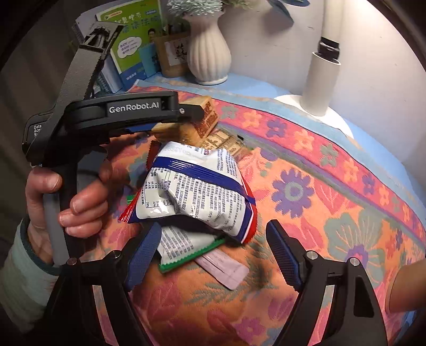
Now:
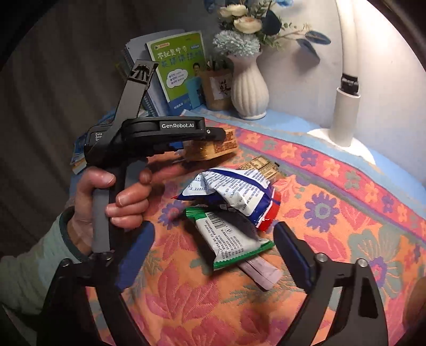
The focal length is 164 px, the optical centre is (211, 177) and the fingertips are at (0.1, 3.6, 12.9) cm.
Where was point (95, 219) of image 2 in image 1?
[50, 228]
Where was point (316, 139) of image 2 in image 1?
[285, 106]
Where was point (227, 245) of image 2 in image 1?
[173, 244]
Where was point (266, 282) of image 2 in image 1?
[230, 280]
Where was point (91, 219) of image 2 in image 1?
[46, 227]
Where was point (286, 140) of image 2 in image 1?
[249, 107]
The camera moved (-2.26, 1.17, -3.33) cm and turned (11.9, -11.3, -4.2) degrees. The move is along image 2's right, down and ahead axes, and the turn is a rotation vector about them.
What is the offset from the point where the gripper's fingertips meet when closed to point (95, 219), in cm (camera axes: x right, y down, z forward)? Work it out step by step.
In image 1: (50, 228)
Lens distortion: too large to triangulate
Depth by eye ≈ 14.0 cm
Right of the camera ≈ -12.4 cm
Down from the camera ≈ 4.5 cm
From the fingertips = (right, down, depth) - fingertips = (-12.4, 4.5, 14.0) - (0.1, 3.6, 12.9) = (-12.5, 0.9, 1.1) cm
Between the fingers? no
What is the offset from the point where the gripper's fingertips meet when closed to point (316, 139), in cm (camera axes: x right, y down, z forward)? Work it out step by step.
In image 1: (285, 106)
Lens distortion: too large to triangulate
Depth by eye ≈ 22.6 cm
Right of the camera ≈ 17.5 cm
Down from the camera ≈ -6.3 cm
From the fingertips = (right, down, depth) - fingertips = (17.5, -6.3, 22.6) - (0.1, 3.6, 12.9) = (17.4, -9.9, 9.7) cm
Between the fingers? no
